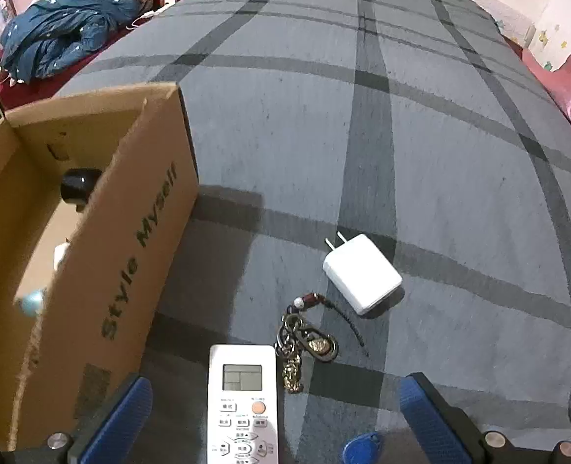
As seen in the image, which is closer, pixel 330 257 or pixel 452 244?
pixel 330 257

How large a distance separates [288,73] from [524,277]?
15.92 inches

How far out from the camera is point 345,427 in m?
0.17

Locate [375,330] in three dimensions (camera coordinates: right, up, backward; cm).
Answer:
(6.9, -7.3, -21.3)

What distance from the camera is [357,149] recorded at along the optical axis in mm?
318

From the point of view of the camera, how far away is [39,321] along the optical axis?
9.1 cm

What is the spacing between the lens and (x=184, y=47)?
477mm

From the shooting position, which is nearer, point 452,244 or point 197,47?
point 452,244

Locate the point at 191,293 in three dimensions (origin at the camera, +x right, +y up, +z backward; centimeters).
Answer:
(-7.2, -4.6, -22.1)

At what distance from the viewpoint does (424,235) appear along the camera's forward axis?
0.26 metres

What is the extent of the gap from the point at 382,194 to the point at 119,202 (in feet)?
0.76

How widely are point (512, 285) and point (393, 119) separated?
0.801 ft

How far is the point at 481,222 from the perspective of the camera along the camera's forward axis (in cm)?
27.8

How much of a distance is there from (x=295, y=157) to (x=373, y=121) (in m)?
0.13

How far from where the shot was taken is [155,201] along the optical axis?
18.7 centimetres

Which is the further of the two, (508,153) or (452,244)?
(508,153)

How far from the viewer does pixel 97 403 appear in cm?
12.7

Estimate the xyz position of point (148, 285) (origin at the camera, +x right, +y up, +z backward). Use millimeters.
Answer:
(-95, -34, -193)

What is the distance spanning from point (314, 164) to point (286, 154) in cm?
3.0

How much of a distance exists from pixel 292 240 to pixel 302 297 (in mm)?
51

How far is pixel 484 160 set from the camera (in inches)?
13.27

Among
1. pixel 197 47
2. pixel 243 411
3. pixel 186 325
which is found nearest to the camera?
pixel 243 411

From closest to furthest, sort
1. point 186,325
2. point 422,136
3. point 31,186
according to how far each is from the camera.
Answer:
point 186,325 < point 31,186 < point 422,136
